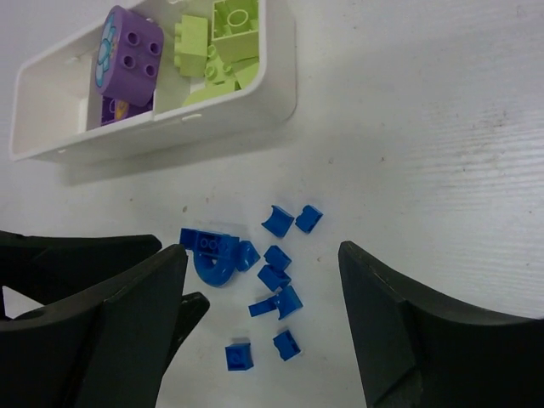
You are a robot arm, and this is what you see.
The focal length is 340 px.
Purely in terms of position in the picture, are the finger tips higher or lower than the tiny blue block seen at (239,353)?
higher
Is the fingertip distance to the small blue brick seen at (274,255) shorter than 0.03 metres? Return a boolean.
false
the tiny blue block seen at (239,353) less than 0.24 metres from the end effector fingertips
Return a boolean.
true
